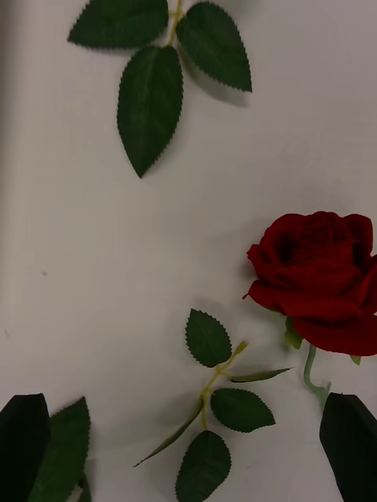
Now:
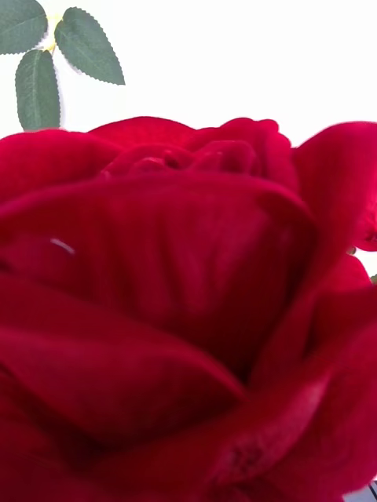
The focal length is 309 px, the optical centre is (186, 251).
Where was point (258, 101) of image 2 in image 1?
out of view
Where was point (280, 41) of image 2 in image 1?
out of view
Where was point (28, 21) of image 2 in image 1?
[149, 15]
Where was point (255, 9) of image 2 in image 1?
out of view
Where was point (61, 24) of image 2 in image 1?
[186, 20]
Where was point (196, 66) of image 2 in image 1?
[324, 80]
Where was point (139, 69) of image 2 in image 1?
[262, 78]
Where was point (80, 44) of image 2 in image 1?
[206, 43]
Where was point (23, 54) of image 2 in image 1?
[135, 51]
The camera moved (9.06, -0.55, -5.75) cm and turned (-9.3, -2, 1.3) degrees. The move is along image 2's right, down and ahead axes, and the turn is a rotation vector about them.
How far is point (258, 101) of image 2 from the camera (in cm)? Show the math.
Match in image 1: out of view, so can't triangulate
Estimated depth: about 25.7 cm
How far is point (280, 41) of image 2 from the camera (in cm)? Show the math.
Match in image 1: out of view, so can't triangulate
Estimated depth: about 24.6 cm
